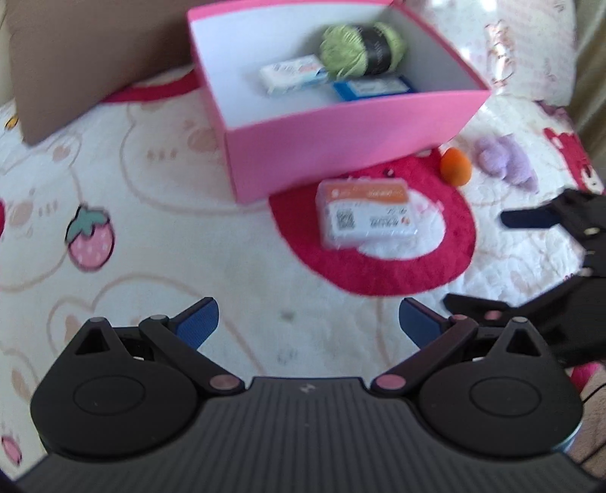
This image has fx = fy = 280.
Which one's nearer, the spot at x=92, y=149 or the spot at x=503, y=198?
spot at x=92, y=149
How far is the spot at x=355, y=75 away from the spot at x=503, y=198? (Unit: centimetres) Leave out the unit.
25.6
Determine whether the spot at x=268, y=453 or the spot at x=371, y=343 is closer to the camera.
spot at x=268, y=453
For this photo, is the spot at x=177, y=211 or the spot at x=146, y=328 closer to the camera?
spot at x=146, y=328
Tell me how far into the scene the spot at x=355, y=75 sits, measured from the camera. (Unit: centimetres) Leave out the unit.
31.5
